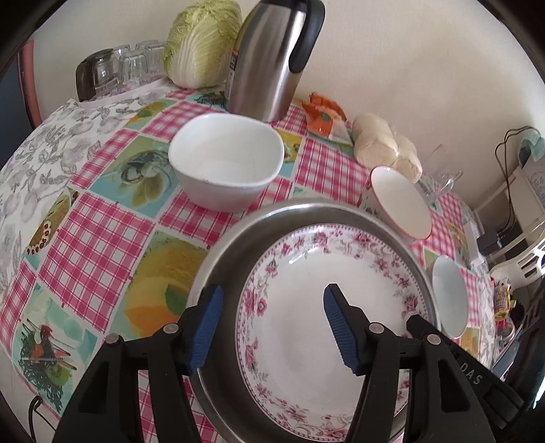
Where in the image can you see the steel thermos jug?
<272, 58>
